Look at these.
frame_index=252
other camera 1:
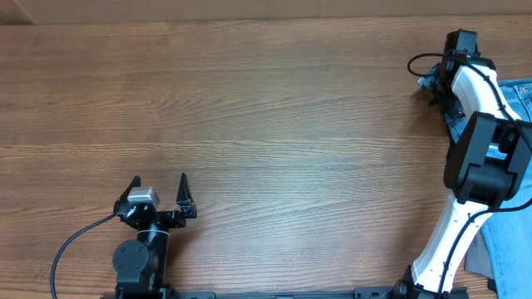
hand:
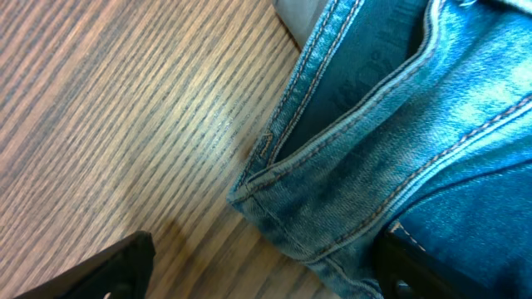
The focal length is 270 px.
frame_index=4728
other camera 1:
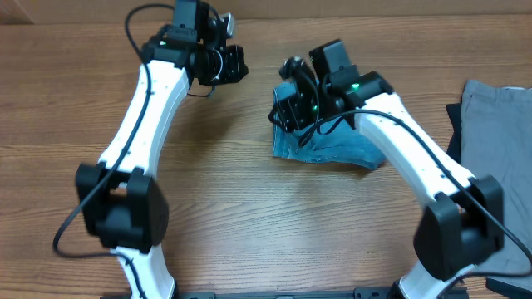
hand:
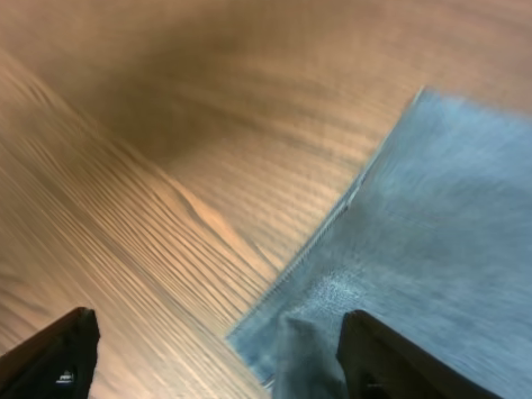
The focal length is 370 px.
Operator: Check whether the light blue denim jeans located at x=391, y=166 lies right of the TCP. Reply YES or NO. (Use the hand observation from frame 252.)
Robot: YES.
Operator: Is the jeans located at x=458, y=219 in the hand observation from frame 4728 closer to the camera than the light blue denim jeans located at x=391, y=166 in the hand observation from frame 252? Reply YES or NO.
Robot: NO.
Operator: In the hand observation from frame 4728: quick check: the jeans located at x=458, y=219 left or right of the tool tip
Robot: Right.
